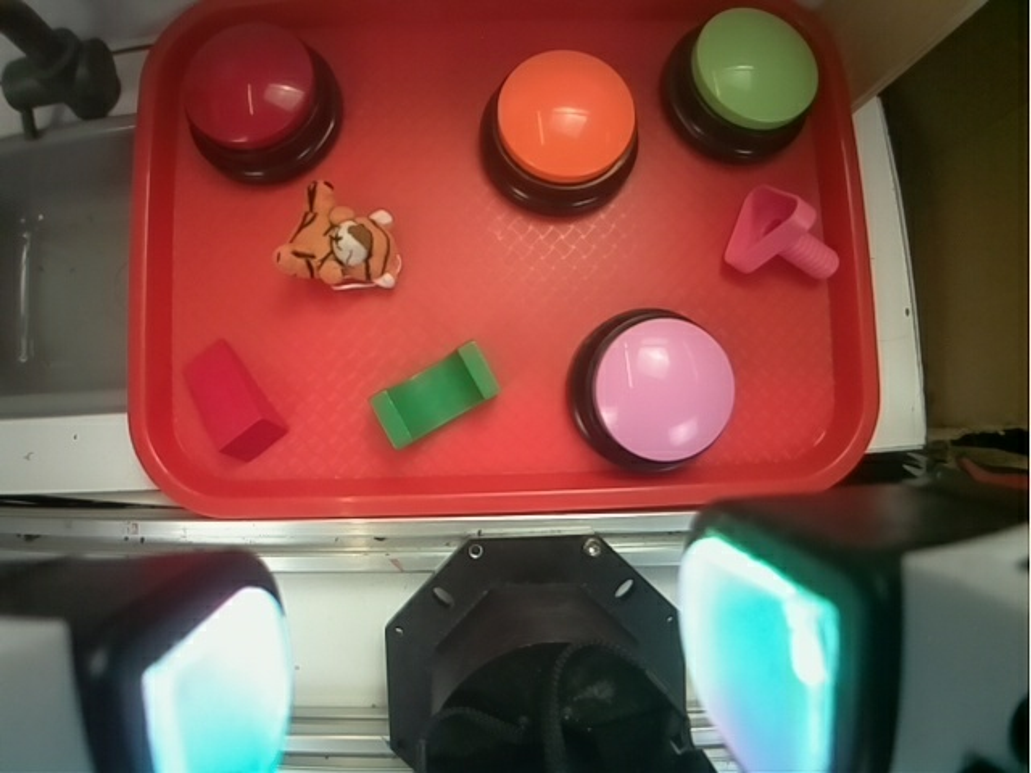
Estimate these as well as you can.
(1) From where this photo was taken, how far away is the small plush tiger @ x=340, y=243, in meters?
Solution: 0.259 meters
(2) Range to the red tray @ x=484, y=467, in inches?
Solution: 11.5 inches
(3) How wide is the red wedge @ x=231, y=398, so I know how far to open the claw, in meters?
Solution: 0.035 meters
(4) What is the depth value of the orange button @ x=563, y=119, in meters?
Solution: 0.266 meters
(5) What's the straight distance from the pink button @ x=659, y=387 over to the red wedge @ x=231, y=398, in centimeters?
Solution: 22.1 centimeters
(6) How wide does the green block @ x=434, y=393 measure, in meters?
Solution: 0.031 meters
